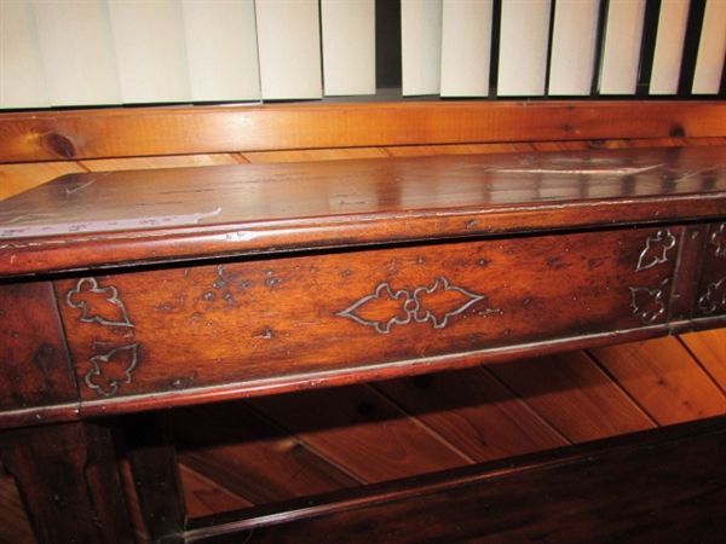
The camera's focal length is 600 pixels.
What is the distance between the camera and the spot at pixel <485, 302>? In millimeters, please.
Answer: 556 millimeters.
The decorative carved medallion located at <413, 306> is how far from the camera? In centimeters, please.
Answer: 53.8 centimeters.
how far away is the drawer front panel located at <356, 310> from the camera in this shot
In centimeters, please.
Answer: 52.6 centimeters.
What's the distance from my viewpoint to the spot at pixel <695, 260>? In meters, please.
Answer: 0.599 meters.
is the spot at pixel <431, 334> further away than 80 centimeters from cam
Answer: No.
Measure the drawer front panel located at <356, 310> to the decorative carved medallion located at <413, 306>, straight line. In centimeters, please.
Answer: 5.2 centimeters.
